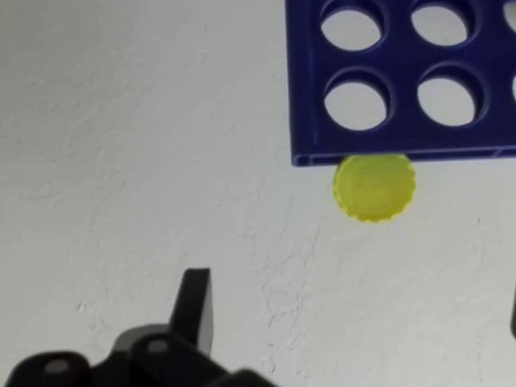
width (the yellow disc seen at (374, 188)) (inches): 1.2
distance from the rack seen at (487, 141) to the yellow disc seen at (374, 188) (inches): 1.7
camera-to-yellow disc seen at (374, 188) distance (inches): 8.5
